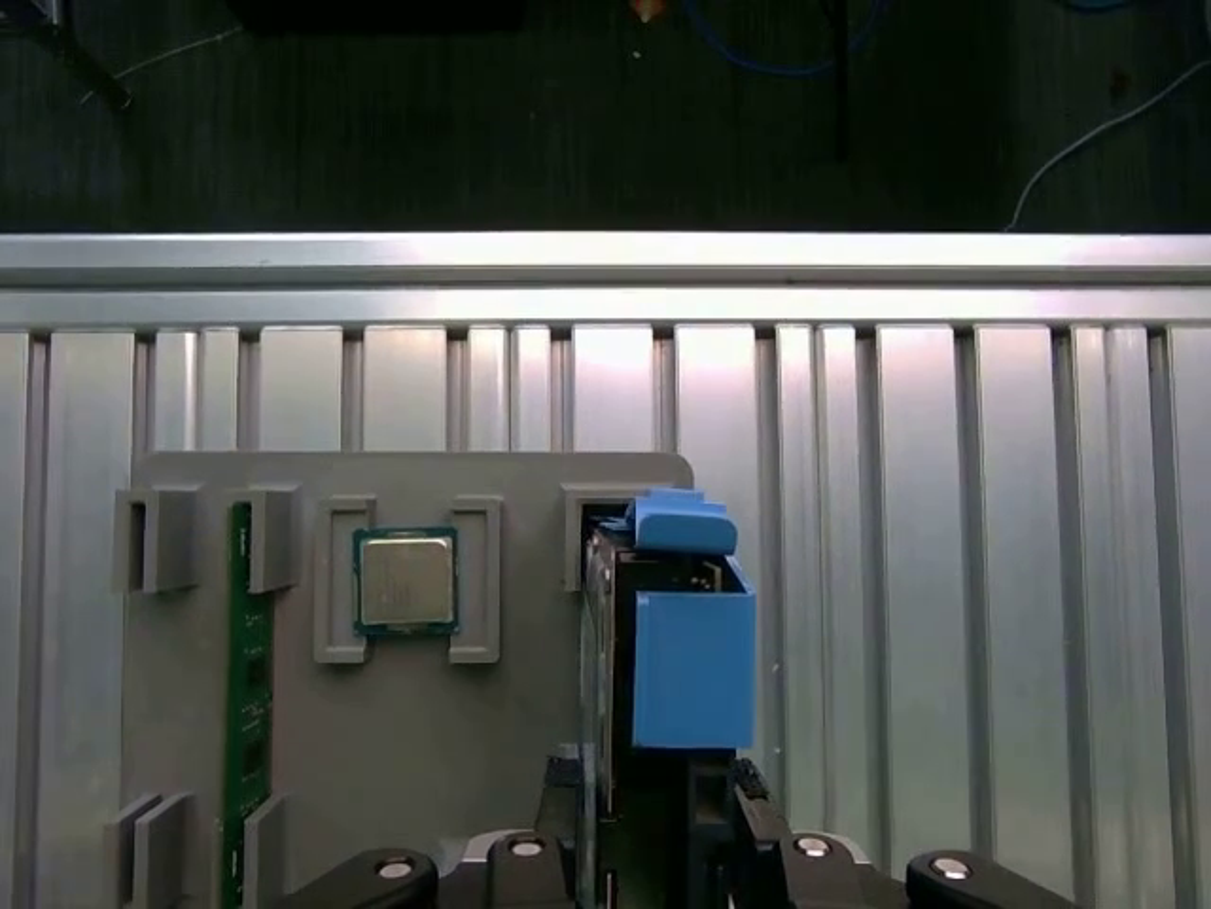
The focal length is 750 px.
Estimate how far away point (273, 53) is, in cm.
111.3
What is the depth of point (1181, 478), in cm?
29.2
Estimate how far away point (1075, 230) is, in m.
1.142
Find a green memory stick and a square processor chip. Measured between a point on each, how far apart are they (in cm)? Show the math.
Green memory stick: at (239, 701), depth ≈ 24.8 cm
Square processor chip: at (403, 580), depth ≈ 26.0 cm
Gap in the image plane ≈ 6.5 cm
Depth gap = 26.0 − 24.8 = 1.2 cm
Total distance = √(gap in the image plane² + depth gap²) = √(6.5² + 1.2²) = 6.6 cm
